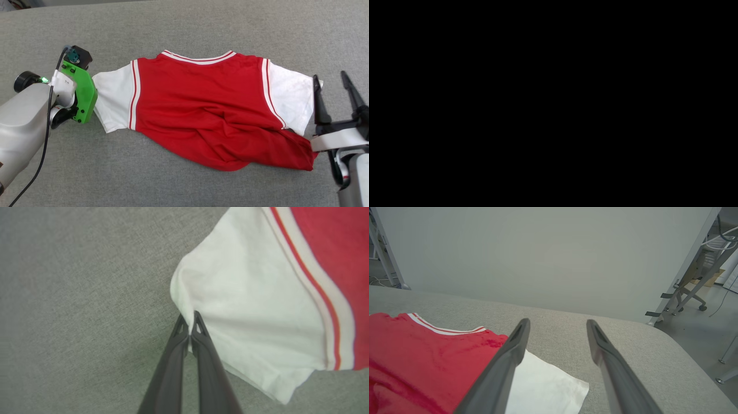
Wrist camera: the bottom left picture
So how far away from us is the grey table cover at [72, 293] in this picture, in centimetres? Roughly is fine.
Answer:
12
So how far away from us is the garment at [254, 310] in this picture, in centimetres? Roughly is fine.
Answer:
11
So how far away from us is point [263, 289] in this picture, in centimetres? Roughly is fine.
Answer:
11
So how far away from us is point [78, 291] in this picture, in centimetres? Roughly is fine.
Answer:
12
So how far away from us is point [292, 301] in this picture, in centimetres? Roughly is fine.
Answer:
11
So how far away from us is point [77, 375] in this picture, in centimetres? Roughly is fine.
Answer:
13
